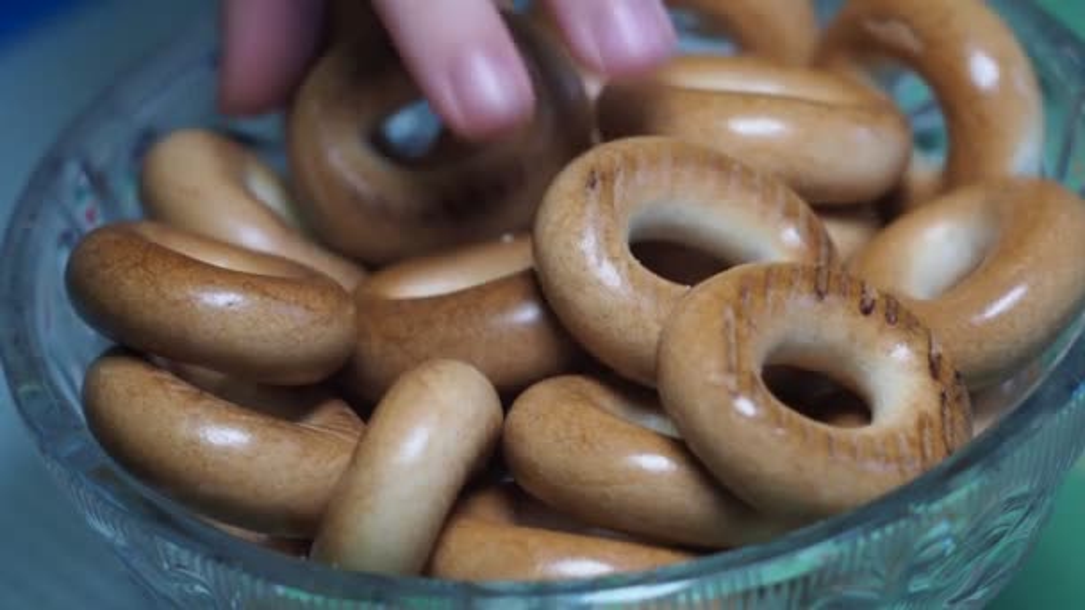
For a two-finger grasp, how wide is the golden brown bagel located at (809, 343)?
~4.8 centimeters.

How far away does the golden brown bagel located at (809, 343) sit from the point where this was shot?
~33.8 centimeters.

